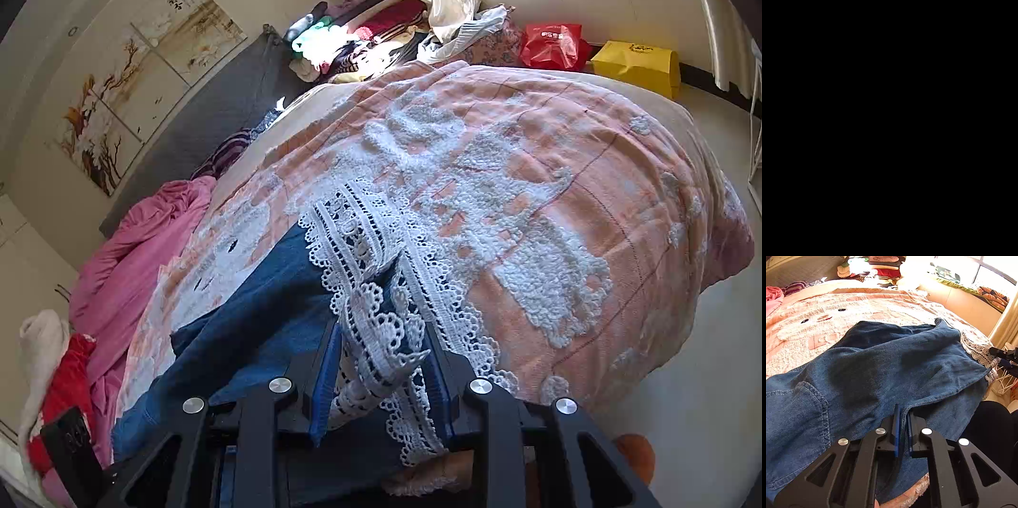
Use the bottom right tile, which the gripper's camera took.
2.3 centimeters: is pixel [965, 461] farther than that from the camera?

Yes

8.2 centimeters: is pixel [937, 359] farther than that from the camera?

Yes

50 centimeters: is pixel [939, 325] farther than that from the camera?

No

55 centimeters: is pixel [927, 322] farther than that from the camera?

No

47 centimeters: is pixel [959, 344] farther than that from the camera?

No

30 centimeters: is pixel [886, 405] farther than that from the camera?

No

